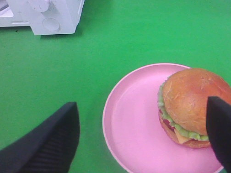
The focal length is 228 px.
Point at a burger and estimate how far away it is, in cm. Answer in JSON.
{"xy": [196, 107], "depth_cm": 30.2}
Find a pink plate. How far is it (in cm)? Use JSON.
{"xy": [131, 127], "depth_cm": 38.2}
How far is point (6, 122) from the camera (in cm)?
39.8
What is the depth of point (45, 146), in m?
0.080
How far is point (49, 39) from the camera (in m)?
0.534
